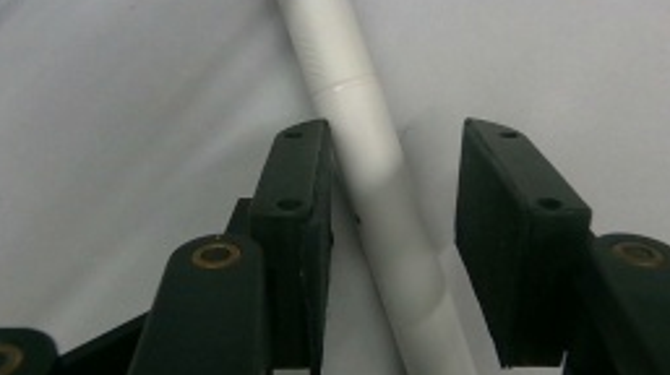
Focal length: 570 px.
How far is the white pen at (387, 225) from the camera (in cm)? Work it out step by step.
True size: about 1.2 cm
Edges: (360, 235), (421, 213)
Apparent size = sqrt((421 - 360)^2 + (235 - 213)^2) = 65 px
Depth = focal length * true size / apparent size = 570 * 1.2 / 65 = 10.5 cm
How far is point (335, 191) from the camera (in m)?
0.111
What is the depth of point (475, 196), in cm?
9.0
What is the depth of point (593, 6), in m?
0.119
